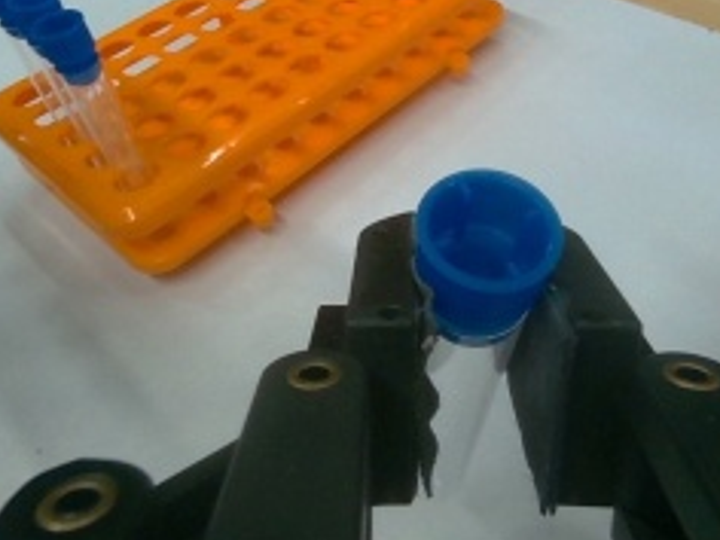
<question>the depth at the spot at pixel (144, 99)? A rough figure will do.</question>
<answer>It's roughly 29 cm from the lens.</answer>
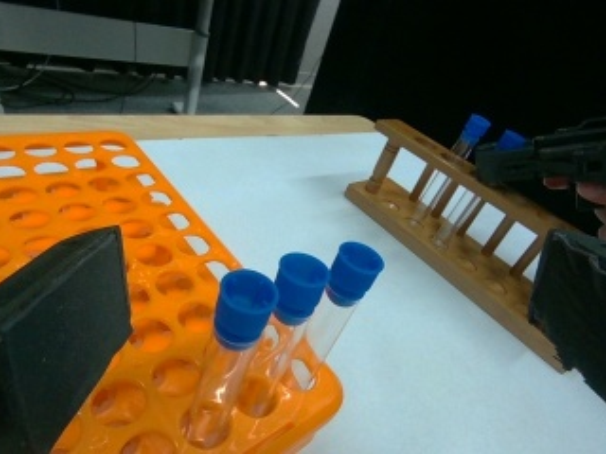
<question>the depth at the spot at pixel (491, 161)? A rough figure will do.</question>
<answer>It's roughly 32 cm from the lens.</answer>
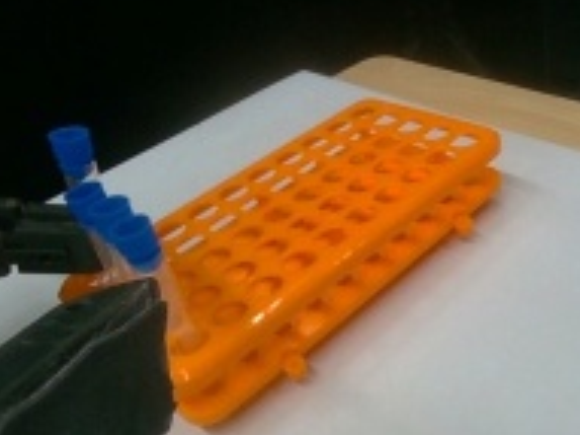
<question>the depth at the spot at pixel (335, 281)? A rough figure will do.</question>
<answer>It's roughly 33 cm from the lens.</answer>
